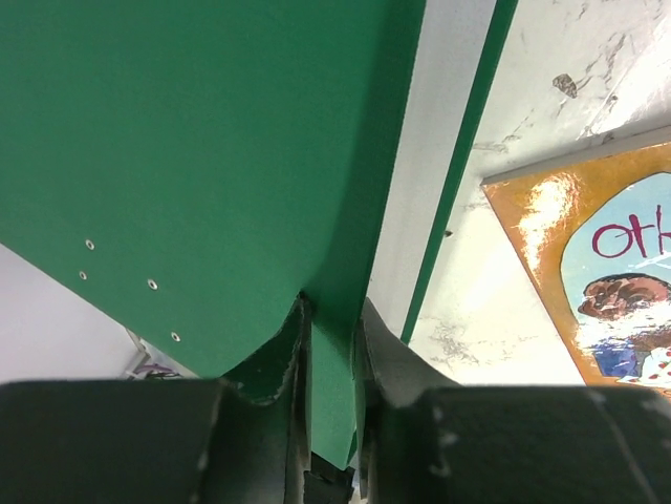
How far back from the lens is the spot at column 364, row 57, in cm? roughly 9.1 cm
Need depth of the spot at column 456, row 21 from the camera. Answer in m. roughly 0.144 m
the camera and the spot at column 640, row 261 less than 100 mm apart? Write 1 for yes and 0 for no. 0
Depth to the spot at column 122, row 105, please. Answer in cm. roughly 14.2 cm
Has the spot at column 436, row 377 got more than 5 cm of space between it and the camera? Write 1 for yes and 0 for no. 1
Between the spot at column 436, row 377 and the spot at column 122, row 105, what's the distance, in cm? roughly 13.6 cm
